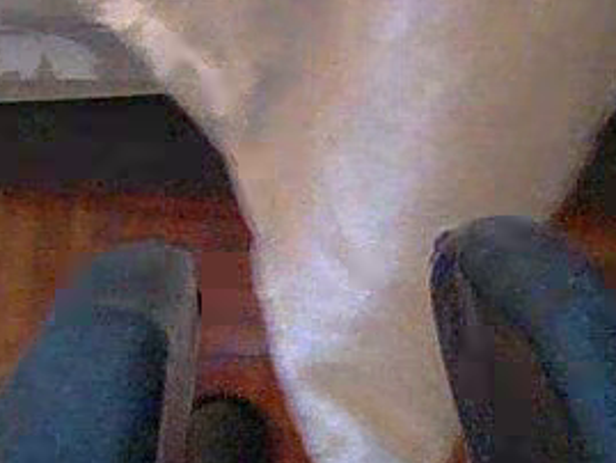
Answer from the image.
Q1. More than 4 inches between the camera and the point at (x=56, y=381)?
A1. nope

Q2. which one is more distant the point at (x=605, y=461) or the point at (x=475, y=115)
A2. the point at (x=475, y=115)

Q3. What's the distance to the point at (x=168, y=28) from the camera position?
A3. 8.8 inches

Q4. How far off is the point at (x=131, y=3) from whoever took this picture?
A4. 8.9 inches

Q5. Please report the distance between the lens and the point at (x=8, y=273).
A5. 26.5 inches

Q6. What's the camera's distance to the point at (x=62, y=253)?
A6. 26.4 inches

